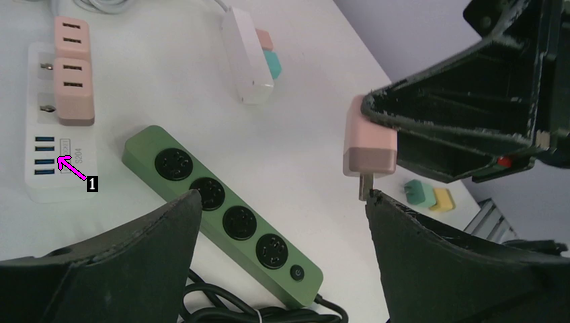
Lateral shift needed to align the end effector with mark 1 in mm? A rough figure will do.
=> Left by 190 millimeters.
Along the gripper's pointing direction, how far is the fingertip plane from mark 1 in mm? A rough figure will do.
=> 76 millimeters.
